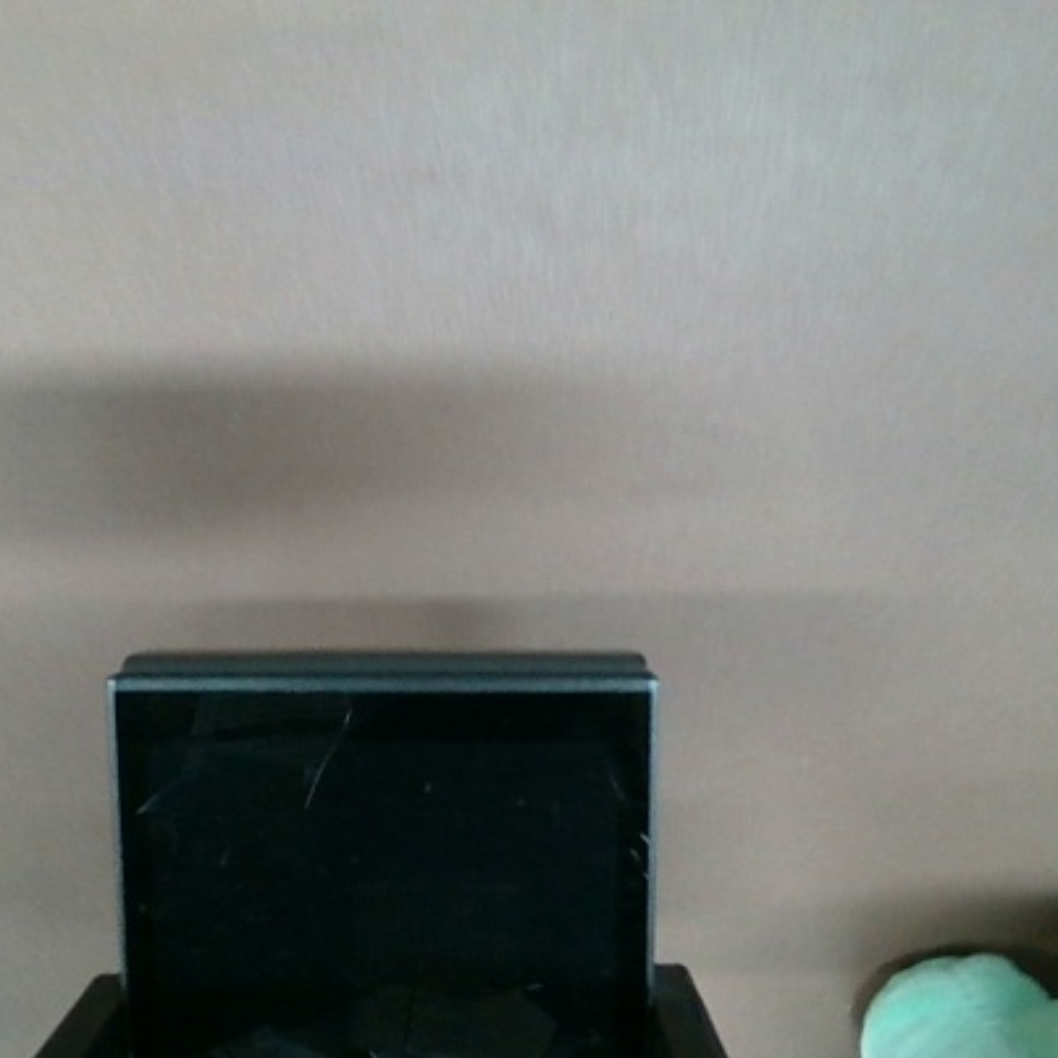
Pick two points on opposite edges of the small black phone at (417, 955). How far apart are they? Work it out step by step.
Real size ≈ 7.0 cm
Edges: (124, 955), (652, 955)
Apparent size = 652 - 124 = 528 px
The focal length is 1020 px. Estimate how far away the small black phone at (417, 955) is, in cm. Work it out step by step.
Distance from the camera = focal length · real size / apparent size = 1020 · 7.0 / 528 = 13.5 cm
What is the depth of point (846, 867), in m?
0.214
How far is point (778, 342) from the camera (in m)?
0.182
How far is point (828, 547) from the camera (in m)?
0.193
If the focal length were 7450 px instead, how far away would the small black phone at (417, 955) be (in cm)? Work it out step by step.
Distance from the camera = focal length · real size / apparent size = 7450 · 7.0 / 528 = 98.8 cm
